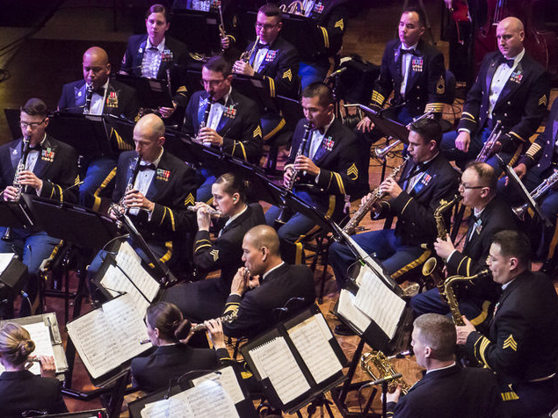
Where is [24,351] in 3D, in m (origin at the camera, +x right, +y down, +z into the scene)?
(-1.57, 0.88, 9.51)

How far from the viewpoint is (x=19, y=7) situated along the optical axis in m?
28.7

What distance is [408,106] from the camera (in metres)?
16.5

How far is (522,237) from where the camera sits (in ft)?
34.7

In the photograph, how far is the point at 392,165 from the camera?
61.4ft

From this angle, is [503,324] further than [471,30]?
No

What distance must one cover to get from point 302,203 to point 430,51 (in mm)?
4992

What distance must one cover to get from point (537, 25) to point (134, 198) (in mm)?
7893

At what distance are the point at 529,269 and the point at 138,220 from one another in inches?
164

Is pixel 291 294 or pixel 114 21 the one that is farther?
pixel 114 21

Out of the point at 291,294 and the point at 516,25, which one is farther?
the point at 516,25

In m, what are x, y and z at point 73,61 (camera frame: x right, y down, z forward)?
(-3.25, -2.33, 24.39)

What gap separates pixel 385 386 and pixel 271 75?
8.37 m

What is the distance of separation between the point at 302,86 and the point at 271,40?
0.78 metres

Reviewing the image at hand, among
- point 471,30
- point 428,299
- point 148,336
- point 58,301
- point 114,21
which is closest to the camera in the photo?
point 148,336

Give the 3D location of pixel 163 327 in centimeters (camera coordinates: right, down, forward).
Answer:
(-71, 73, 955)

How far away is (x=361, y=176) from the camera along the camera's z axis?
14.6m

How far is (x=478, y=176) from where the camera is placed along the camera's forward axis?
11.9 metres

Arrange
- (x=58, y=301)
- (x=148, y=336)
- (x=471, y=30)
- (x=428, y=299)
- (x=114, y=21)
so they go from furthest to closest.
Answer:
1. (x=114, y=21)
2. (x=471, y=30)
3. (x=58, y=301)
4. (x=428, y=299)
5. (x=148, y=336)

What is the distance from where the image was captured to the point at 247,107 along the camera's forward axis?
15.5 m

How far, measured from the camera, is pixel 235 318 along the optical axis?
35.2 ft

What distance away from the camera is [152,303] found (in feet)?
36.3

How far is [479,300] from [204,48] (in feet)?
27.9
